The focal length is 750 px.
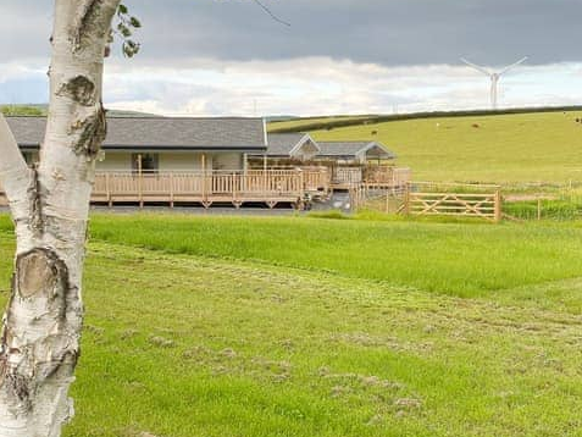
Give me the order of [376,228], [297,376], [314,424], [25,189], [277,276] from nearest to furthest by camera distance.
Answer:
[25,189] → [314,424] → [297,376] → [277,276] → [376,228]

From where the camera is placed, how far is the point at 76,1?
2.77 m

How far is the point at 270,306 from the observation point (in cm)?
1060

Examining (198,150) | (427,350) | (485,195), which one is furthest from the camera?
(198,150)

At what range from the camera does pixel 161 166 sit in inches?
1402

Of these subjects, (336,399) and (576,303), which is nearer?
(336,399)

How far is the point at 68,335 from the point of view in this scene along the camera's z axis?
9.11 ft

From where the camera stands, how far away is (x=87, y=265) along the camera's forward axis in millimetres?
14179

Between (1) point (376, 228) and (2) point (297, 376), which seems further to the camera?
(1) point (376, 228)

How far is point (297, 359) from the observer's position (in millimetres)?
7454

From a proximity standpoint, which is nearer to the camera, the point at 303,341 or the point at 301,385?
the point at 301,385

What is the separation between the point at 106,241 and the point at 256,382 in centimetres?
1328

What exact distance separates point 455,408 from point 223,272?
8.51m

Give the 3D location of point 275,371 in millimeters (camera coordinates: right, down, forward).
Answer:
(-147, 1416, 7005)

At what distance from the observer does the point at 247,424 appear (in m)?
5.53

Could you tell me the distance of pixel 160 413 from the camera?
5689 millimetres

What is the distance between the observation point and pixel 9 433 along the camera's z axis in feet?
8.94

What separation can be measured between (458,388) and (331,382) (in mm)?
1113

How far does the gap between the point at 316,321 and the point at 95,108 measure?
7.15 metres

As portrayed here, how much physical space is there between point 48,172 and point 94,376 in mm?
4211

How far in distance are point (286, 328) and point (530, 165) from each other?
237 ft

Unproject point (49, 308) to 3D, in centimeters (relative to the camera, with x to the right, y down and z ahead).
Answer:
(-87, 32, 272)

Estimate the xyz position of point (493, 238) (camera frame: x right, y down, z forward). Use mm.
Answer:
(5501, 545, 20477)
